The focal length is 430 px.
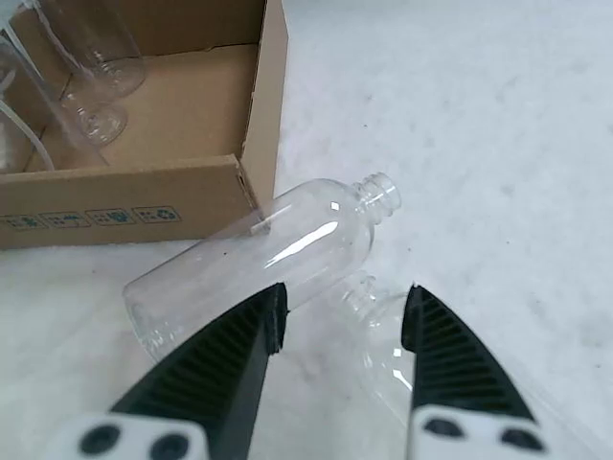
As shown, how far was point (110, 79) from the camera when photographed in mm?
280

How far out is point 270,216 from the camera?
0.206m

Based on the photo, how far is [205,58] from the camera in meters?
0.288

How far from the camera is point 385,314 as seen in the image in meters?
0.179

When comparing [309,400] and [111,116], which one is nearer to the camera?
[309,400]

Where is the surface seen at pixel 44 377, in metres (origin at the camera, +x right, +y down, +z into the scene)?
(-0.114, 0.067, 0.193)

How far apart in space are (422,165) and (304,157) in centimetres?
6.1

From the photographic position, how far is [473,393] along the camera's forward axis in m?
0.086

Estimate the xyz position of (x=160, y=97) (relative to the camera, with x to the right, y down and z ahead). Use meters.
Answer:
(-0.089, -0.081, 0.276)

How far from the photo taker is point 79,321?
0.669 ft

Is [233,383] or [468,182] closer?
[233,383]

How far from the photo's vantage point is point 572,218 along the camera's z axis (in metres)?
0.187

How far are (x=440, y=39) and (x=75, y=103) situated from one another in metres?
0.225

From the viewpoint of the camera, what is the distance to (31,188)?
180mm

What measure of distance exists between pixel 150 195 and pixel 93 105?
12.5 centimetres

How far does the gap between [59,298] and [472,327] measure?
19.0cm

